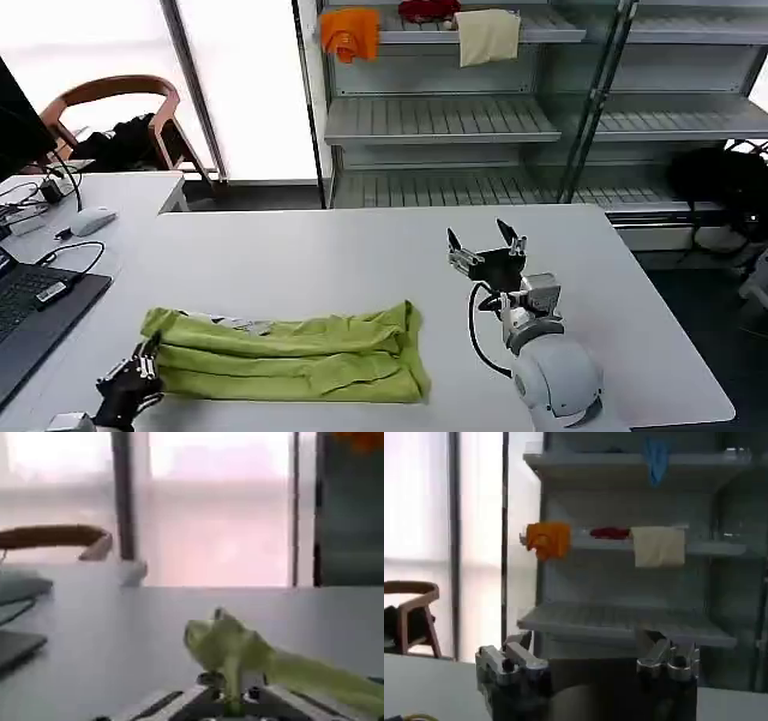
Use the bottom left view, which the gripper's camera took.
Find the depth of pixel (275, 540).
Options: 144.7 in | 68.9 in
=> 68.9 in
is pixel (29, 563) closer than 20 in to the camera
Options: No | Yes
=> No
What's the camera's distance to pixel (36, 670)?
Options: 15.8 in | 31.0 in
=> 15.8 in
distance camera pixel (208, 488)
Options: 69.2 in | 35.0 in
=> 69.2 in
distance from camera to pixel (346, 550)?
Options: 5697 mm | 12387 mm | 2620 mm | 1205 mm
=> 1205 mm
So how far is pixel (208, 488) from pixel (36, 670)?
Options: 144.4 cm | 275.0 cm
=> 144.4 cm
